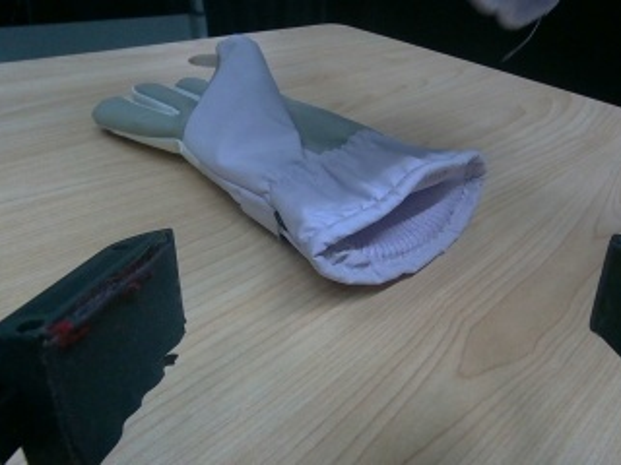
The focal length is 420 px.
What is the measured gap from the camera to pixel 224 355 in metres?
0.154

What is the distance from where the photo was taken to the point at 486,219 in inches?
8.89

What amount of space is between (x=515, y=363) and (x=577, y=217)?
12.3cm

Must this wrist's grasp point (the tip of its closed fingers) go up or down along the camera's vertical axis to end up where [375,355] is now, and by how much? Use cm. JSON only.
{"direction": "down", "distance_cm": 3.8}

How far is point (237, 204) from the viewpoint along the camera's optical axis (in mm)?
233

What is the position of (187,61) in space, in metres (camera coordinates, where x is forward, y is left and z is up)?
(0.442, 0.125, 0.176)

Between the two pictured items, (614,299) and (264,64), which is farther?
(264,64)

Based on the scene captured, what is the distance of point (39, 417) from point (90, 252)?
15.5 centimetres

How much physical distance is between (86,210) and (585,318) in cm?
24.2

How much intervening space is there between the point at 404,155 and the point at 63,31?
1.606 meters

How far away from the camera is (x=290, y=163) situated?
199 mm

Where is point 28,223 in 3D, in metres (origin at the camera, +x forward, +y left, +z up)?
(0.215, 0.136, 0.004)

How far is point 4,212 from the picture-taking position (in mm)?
222

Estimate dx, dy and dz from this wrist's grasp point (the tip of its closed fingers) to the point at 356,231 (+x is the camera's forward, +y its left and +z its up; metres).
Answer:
(0.047, 0.002, 0.008)

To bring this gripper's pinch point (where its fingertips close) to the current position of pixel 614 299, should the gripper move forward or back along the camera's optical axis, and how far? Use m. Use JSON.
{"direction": "back", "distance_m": 0.033}

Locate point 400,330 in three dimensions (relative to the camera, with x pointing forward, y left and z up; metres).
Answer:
(0.164, -0.036, -0.039)

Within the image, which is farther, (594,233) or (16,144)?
(16,144)

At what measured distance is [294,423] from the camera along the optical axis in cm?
13.4

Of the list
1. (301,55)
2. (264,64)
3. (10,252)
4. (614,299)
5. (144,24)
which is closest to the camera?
(614,299)

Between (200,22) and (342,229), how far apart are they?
5.708ft

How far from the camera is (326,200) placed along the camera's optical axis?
0.170m

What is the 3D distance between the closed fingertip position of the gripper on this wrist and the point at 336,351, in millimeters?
58

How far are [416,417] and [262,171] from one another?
0.122 m

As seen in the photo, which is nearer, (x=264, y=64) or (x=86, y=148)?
(x=264, y=64)

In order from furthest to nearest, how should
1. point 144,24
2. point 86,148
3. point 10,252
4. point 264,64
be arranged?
point 144,24
point 86,148
point 264,64
point 10,252

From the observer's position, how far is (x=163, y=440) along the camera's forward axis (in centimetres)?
12.9

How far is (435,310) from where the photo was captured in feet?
0.567
